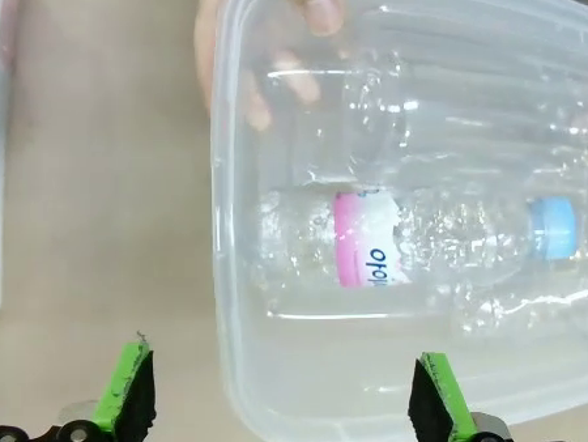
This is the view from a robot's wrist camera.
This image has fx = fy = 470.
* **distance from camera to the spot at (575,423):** 460 mm
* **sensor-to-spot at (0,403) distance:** 311 mm
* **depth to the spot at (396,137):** 333 mm
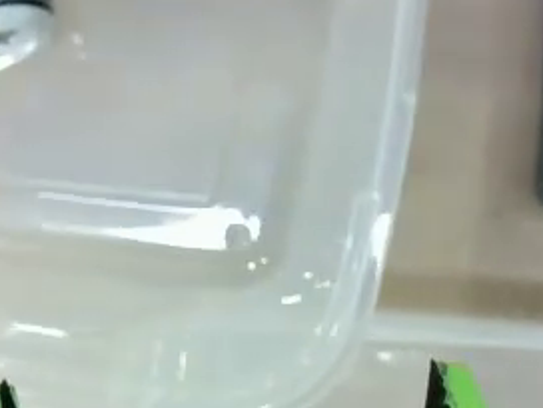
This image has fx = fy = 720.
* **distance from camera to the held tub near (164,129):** 410 mm
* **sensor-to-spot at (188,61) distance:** 404 mm
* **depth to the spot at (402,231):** 422 mm
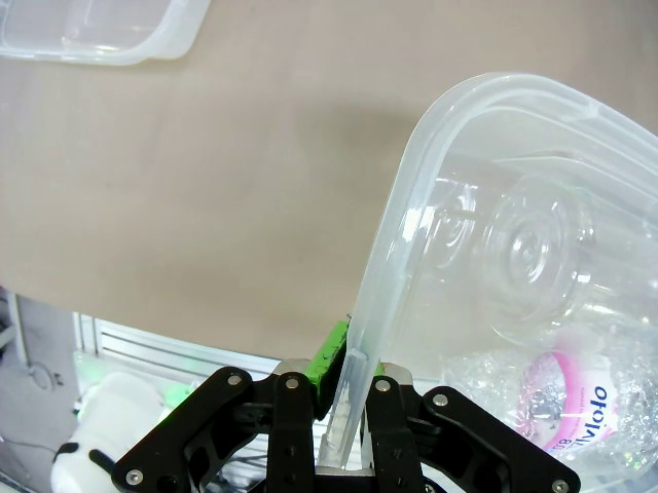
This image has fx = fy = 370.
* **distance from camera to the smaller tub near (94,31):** 266 mm
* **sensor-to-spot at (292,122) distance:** 326 mm
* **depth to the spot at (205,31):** 292 mm
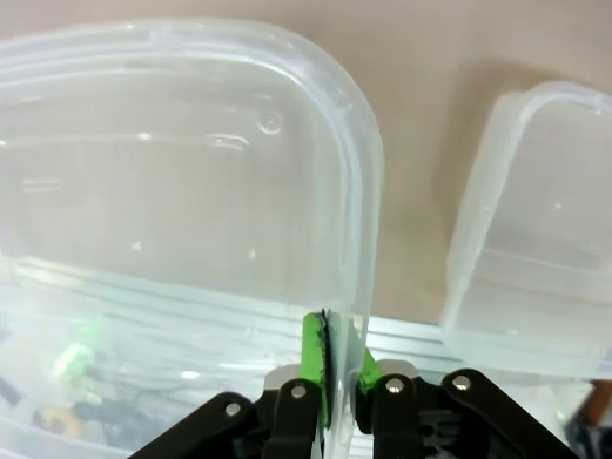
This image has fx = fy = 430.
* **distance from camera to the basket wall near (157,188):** 319 mm
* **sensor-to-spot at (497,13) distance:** 280 mm
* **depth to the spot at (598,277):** 358 mm
